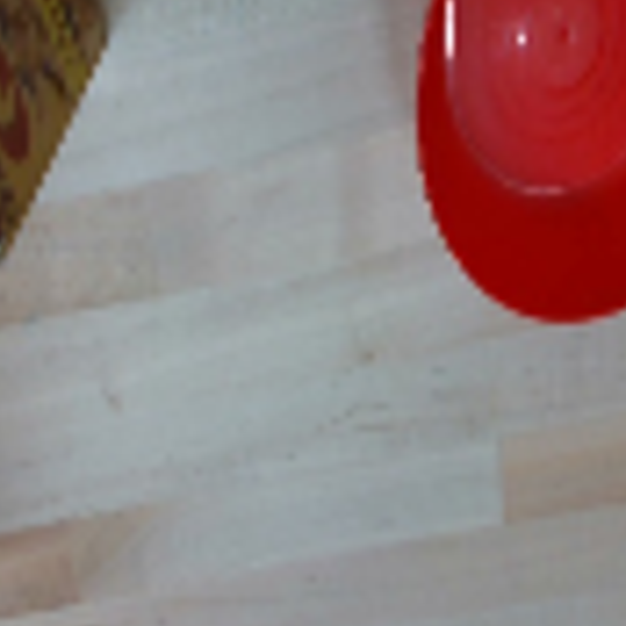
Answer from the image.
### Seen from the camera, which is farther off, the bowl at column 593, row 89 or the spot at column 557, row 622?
the spot at column 557, row 622

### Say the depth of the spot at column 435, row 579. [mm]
406 mm.

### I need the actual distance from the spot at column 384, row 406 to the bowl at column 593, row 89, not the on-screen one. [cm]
I'd say 12.6 cm.

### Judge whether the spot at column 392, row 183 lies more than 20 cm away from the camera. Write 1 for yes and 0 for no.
1

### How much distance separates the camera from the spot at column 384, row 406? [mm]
Roughly 379 mm from the viewpoint.

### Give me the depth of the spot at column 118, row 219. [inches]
The spot at column 118, row 219 sits about 13.9 in away.

